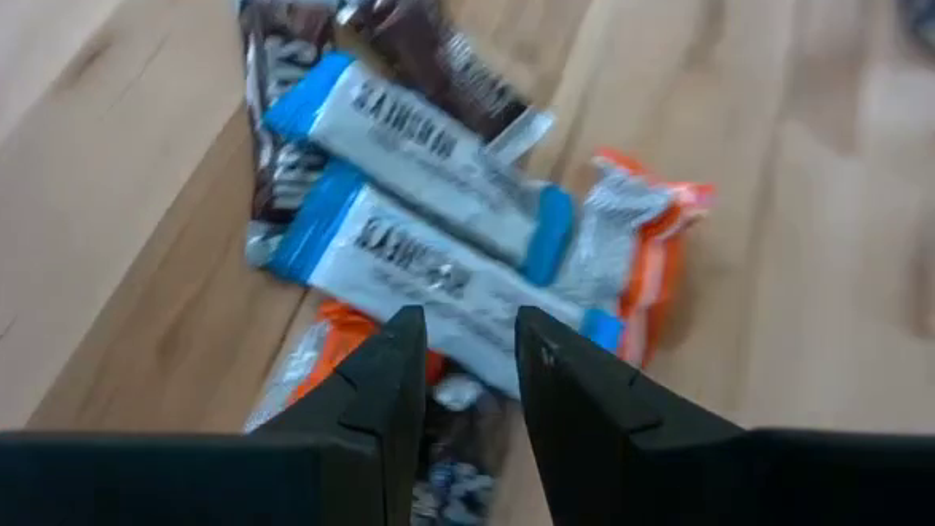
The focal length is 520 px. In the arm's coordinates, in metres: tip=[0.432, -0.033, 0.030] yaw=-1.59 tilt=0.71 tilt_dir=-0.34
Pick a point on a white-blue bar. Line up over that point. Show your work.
White-blue bar: pixel (449, 284)
Where the gripper would land: (445, 346)
Error right in the picture ≈ 0.002 m
Error up in the picture ≈ 0.016 m
Picture right, in the arm's axes = (cos(yaw), sin(yaw)) = (cos(-1.59), sin(-1.59)) = (-0.019, -1.000)
Picture up, in the arm's axes = (-sin(yaw), cos(yaw)) = (1.000, -0.019)
Move = error right × picture right + error up × picture up = 0.002 × (-0.019, -1.000) + 0.016 × (1.000, -0.019) = (0.016, -0.002) m
Target = tip + move = (0.432, -0.033) + (0.016, -0.002) = (0.448, -0.035) m
Distance to move = √(0.016² + (-0.002)²) = 0.016 m
Lined up before moving (within 0.02 m)? 0.016 < 0.02, so yes
